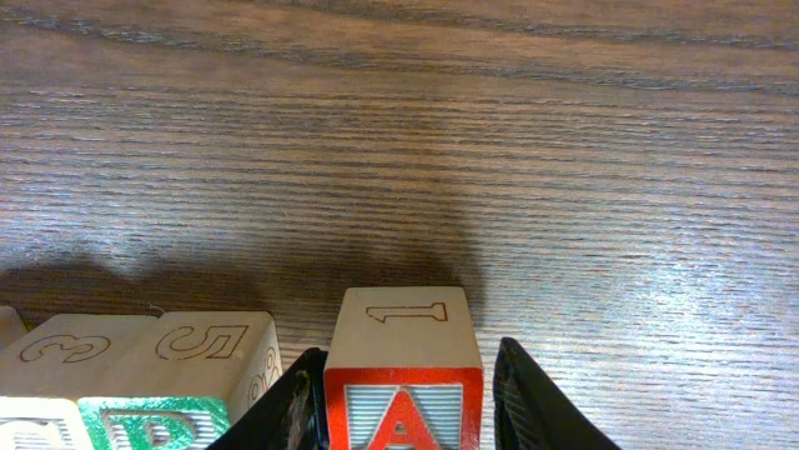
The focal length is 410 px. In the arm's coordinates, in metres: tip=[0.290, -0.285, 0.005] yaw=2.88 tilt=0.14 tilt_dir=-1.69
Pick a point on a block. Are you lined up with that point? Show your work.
Block: at (403, 368)
Going straight down, the gripper lands at: (395, 369)
Offset right in the picture ≈ 0.002 m
Offset up in the picture ≈ 0.013 m
Picture right, in the arm's axes = (cos(yaw), sin(yaw)) = (cos(2.88), sin(2.88)) = (-0.966, 0.259)
Picture up, in the arm's axes = (-sin(yaw), cos(yaw)) = (-0.259, -0.966)
Move = offset right × picture right + offset up × picture up = 0.002 × (-0.966, 0.259) + 0.013 × (-0.259, -0.966) = (-0.005, -0.012) m
New position = tip + move = (0.290, -0.285) + (-0.005, -0.012) = (0.285, -0.297) m
Distance to move = √((-0.005)² + (-0.012)²) = 0.013 m
Lined up (within 0.02 m)? 0.013 < 0.02, so yes
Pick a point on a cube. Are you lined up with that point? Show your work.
Cube: at (54, 363)
Going straight down, the gripper lands at: (395, 369)
Offset right in the picture ≈ -0.076 m
Offset up in the picture ≈ 0.003 m
Picture right, in the arm's axes = (cos(yaw), sin(yaw)) = (cos(2.88), sin(2.88)) = (-0.966, 0.259)
Picture up, in the arm's axes = (-sin(yaw), cos(yaw)) = (-0.259, -0.966)
Move = offset right × picture right + offset up × picture up = -0.076 × (-0.966, 0.259) + 0.003 × (-0.259, -0.966) = (0.073, -0.023) m
New position = tip + move = (0.290, -0.285) + (0.073, -0.023) = (0.363, -0.308) m
Distance to move = √(0.073² + (-0.023)²) = 0.077 m
Lined up (within 0.02 m)? 0.077 ≥ 0.02, so no
